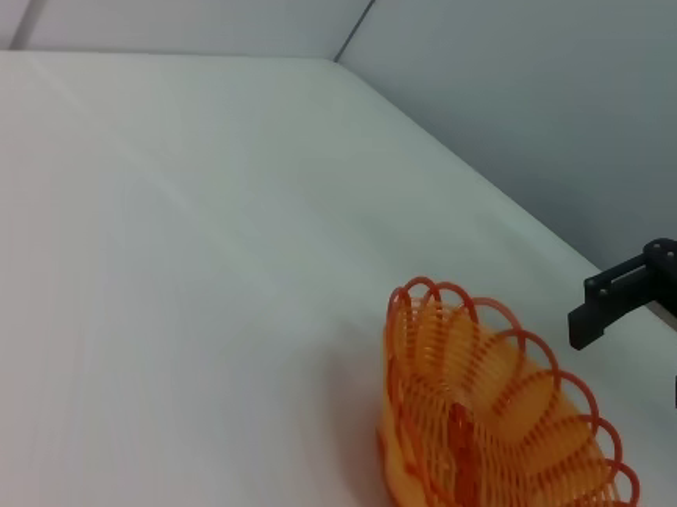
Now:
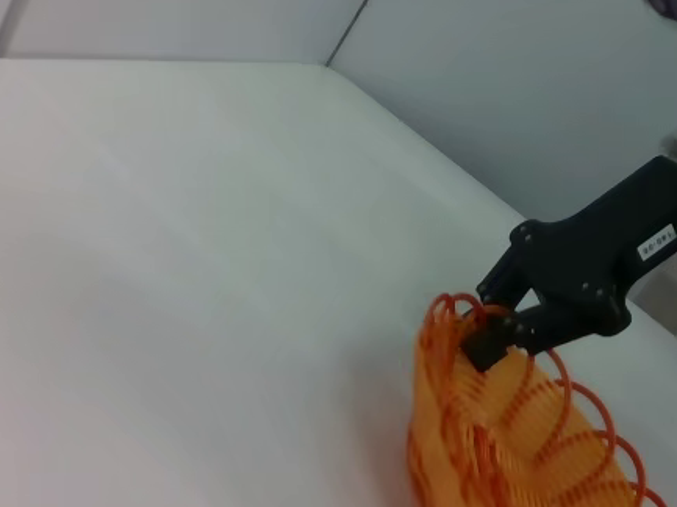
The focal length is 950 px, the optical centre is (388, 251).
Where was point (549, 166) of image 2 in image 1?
[553, 163]
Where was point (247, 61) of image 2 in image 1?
[257, 56]
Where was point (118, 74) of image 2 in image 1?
[131, 68]
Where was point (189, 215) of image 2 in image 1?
[200, 206]
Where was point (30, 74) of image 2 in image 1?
[47, 67]
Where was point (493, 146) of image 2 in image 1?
[497, 142]
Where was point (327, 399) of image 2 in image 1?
[332, 386]
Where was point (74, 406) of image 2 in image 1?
[90, 387]
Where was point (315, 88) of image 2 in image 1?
[323, 83]
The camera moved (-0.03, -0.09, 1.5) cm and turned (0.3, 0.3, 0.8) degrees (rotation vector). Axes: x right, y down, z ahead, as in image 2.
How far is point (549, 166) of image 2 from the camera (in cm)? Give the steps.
Match in image 1: (553, 163)
Lens distortion: small
Without the rotation = (553, 163) rotated by (-0.3, -0.3, -0.8) degrees = (547, 166)
Shift in x = 547 - 549 = -2 px, too small to triangulate
Estimated depth: about 89.0 cm
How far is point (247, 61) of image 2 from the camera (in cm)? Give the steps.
Match in image 1: (257, 56)
Lens distortion: small
Without the rotation = (257, 56) rotated by (-0.3, -0.3, -0.8) degrees = (249, 63)
Shift in x = 249 - 247 = 2 px, too small to triangulate
Estimated depth: about 78.4 cm
